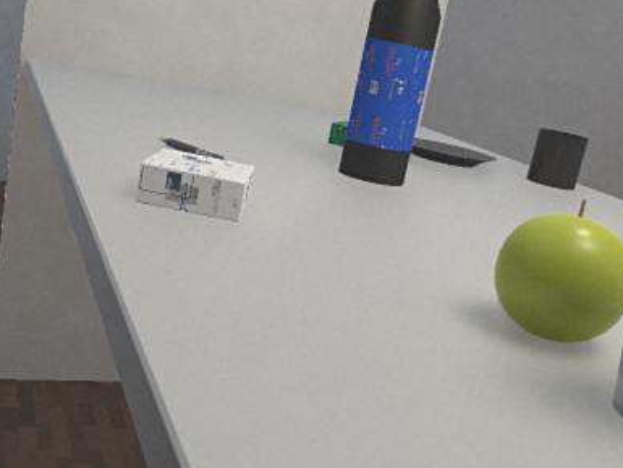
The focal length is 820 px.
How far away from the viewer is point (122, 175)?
674 mm

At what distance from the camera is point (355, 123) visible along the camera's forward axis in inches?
35.24

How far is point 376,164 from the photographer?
889 millimetres

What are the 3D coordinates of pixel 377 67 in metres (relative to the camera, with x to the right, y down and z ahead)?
(0.071, -0.177, 0.871)

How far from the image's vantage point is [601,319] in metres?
0.439

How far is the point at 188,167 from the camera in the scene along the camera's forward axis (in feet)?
1.985

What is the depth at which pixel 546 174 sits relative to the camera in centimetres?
118.4

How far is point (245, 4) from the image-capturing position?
160.9 centimetres

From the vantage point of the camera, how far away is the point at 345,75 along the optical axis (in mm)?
1723

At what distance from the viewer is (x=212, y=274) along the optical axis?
46.5 cm
